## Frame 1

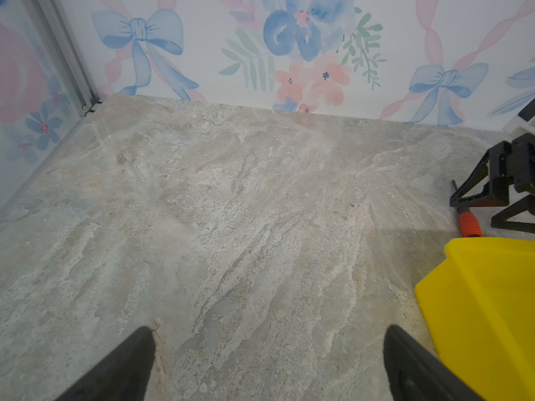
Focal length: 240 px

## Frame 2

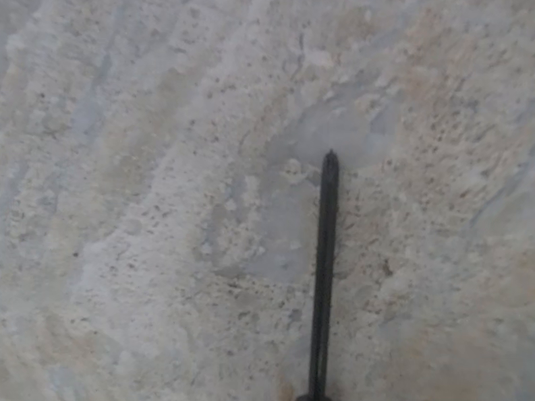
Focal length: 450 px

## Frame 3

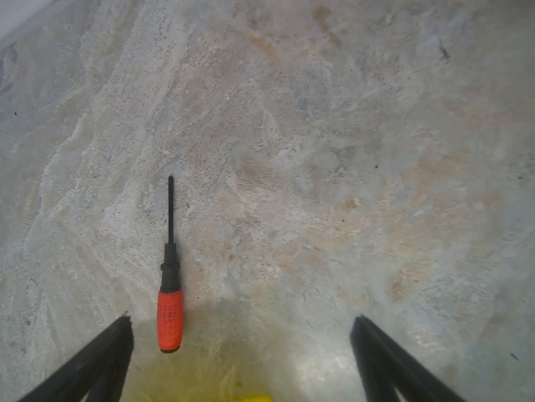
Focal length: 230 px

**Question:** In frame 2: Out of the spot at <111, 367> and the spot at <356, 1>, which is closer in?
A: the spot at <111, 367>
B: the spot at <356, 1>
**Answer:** B

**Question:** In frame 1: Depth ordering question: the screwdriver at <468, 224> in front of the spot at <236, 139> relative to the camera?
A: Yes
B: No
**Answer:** A

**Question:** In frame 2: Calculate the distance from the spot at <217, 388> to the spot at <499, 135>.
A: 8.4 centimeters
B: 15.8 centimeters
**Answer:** A

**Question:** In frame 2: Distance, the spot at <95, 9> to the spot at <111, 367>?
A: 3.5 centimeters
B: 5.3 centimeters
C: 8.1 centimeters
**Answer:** C

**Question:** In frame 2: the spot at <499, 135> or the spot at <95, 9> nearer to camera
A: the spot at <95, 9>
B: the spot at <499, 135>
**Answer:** B

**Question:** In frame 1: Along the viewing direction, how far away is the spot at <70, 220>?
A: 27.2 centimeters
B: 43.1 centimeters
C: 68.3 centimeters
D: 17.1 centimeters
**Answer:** A

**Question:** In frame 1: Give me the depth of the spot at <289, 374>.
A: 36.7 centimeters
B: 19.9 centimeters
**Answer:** B

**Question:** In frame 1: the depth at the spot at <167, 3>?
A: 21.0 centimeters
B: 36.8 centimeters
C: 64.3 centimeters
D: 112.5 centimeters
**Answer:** B

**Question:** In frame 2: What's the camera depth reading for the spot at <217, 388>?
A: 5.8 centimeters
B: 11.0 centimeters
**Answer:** B

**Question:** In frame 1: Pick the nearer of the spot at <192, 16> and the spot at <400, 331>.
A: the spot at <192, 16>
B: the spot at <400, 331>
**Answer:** B

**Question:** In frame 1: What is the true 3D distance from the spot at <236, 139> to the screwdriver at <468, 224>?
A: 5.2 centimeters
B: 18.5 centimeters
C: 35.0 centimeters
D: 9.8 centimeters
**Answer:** C

